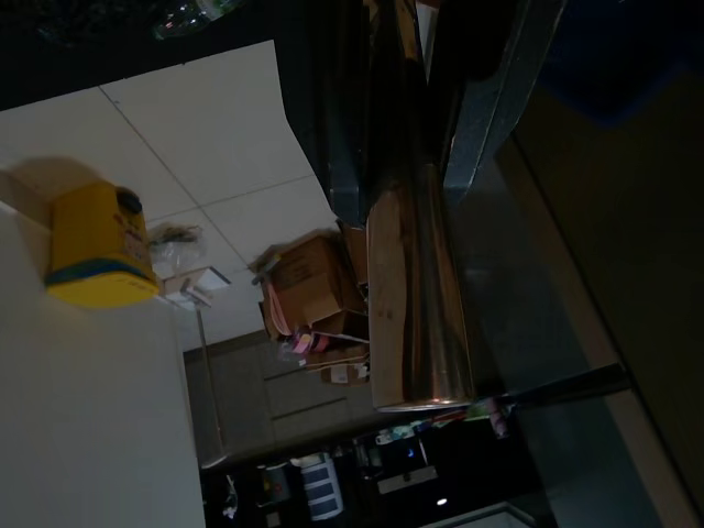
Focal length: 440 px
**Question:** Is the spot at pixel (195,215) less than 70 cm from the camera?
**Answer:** no

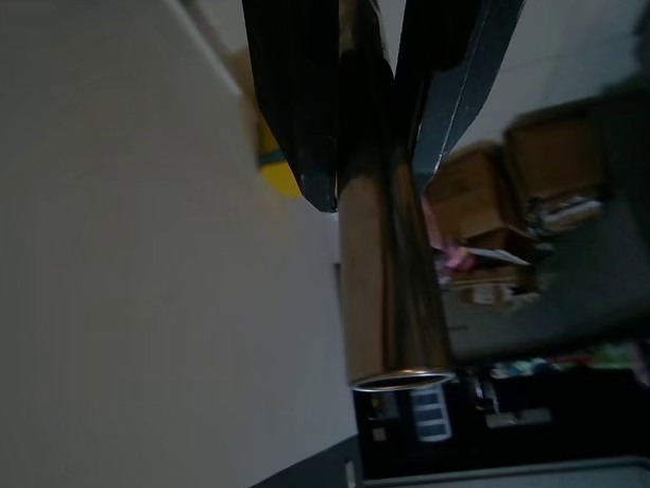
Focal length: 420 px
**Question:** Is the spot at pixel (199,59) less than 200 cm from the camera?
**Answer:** yes

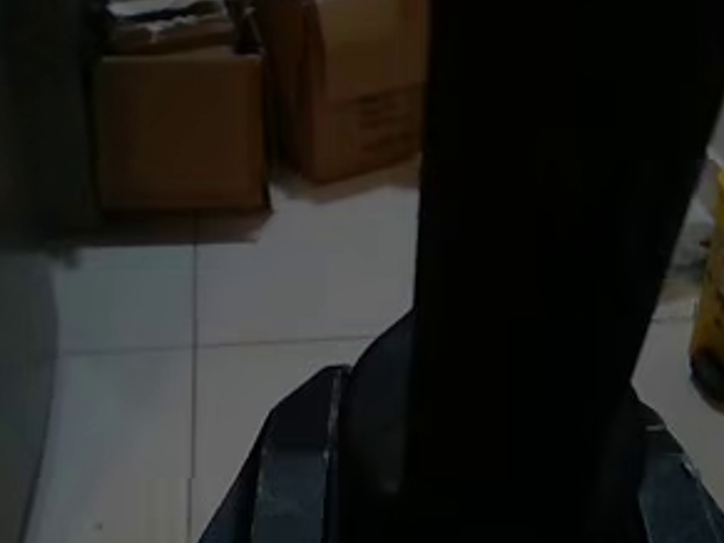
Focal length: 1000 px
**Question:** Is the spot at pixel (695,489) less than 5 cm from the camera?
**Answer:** no

